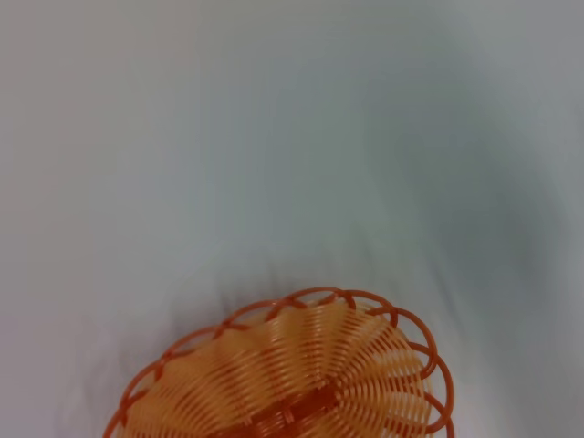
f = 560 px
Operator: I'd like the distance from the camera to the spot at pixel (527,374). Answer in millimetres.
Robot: 358 mm.
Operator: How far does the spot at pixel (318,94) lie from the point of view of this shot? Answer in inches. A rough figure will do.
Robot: 14 in.
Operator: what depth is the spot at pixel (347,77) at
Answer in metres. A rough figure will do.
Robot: 0.36 m.
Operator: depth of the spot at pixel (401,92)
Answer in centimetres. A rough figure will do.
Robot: 37 cm.
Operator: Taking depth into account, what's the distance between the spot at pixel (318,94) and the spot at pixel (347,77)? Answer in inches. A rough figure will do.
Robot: 1 in.
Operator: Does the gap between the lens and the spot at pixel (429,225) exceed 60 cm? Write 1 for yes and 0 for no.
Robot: 0
